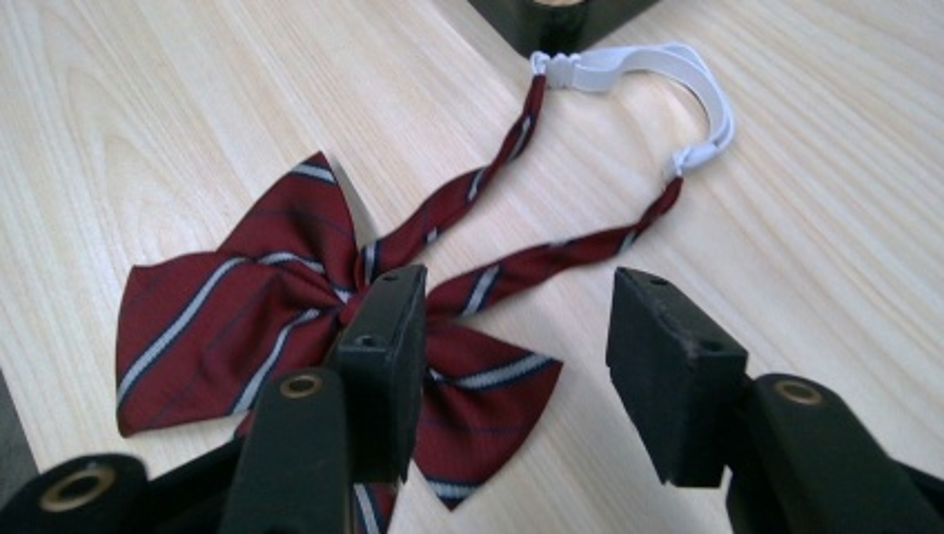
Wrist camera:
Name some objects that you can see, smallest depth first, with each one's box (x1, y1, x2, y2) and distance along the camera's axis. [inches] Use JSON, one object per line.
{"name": "black object", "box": [0, 265, 425, 534], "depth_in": 3.0}
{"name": "red striped bow tie", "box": [116, 58, 688, 532], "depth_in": 6.3}

